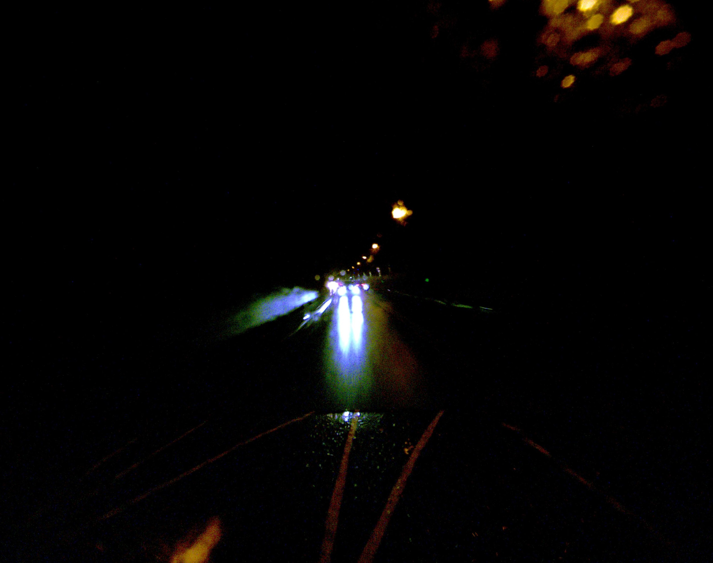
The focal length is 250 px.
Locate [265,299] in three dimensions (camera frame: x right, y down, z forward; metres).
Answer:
(-3.45, 0.56, 9.34)

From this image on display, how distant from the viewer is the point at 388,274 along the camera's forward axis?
4335 centimetres

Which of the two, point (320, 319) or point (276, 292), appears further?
point (320, 319)

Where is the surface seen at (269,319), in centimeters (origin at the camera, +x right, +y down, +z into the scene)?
(-333, 132, 945)

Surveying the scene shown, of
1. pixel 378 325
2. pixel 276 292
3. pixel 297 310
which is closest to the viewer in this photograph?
pixel 378 325

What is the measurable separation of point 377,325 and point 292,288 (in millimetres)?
6075

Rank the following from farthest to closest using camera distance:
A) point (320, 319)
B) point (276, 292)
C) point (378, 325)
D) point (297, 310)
point (297, 310)
point (320, 319)
point (276, 292)
point (378, 325)

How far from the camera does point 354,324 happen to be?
9.75 metres

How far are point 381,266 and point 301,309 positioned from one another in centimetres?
3455

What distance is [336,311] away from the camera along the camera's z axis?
14.3 meters

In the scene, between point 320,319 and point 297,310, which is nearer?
point 320,319

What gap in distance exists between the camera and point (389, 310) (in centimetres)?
1392

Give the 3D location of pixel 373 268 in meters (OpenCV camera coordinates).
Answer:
(3.62, -3.46, 55.99)

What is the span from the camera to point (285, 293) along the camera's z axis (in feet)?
39.4

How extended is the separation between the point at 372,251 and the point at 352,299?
586cm

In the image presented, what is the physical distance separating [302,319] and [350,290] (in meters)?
17.9

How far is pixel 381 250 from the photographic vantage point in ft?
88.9

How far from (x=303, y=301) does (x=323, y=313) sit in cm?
269

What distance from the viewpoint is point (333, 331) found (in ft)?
27.7

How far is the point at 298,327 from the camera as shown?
8902mm

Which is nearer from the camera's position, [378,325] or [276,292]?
[378,325]

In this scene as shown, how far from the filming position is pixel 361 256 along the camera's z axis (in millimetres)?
33010

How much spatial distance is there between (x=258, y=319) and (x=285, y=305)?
321 centimetres
